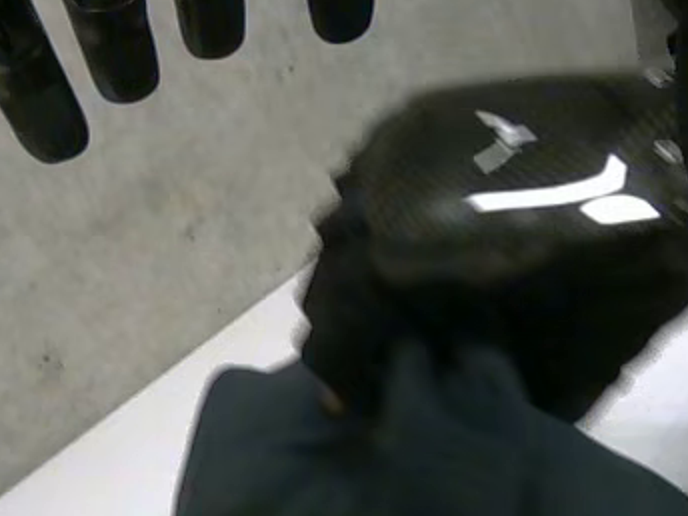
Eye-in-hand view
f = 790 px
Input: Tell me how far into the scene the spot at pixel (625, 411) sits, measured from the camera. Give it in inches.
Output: I'd estimate 15.3 in.
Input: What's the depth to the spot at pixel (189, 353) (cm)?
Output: I'd say 81.7 cm.
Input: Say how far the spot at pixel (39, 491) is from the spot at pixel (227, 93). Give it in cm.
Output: Roughly 46.8 cm in a straight line.
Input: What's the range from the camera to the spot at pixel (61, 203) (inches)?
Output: It's about 29.2 in away.
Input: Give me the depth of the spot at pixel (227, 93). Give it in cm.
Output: Looks like 89.1 cm.
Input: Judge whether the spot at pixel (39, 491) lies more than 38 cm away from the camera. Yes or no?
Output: yes
